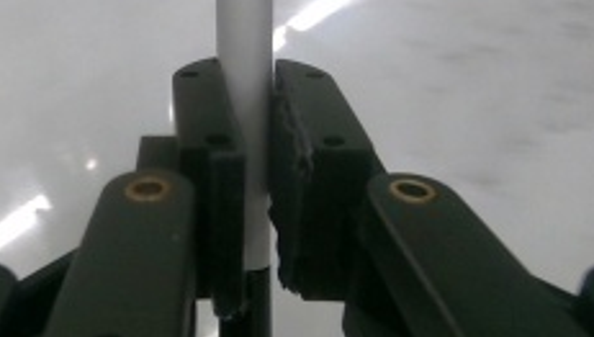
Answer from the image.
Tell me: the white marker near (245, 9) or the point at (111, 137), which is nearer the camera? the white marker near (245, 9)
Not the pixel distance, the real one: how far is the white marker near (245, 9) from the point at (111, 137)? approximately 7.0 centimeters
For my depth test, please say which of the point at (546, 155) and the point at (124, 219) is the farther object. the point at (546, 155)
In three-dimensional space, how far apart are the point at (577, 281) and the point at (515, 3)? approximately 9.8 centimeters
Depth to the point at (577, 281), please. approximately 20.5 centimeters
